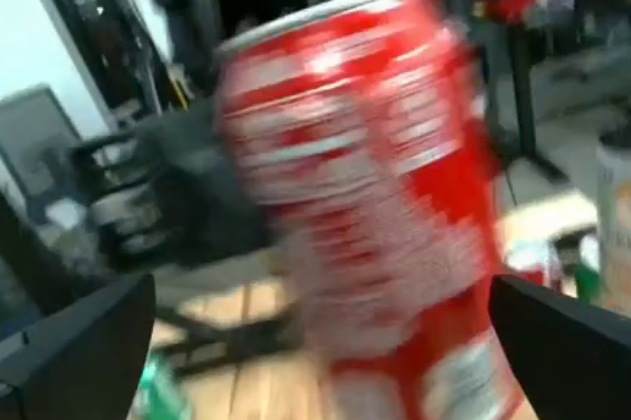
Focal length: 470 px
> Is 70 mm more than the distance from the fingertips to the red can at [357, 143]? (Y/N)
Y
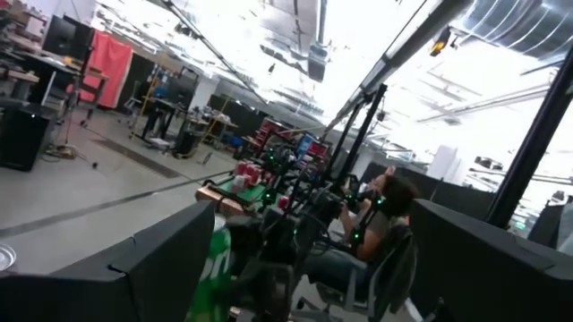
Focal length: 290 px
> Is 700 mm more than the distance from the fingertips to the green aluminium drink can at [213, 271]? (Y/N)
Y
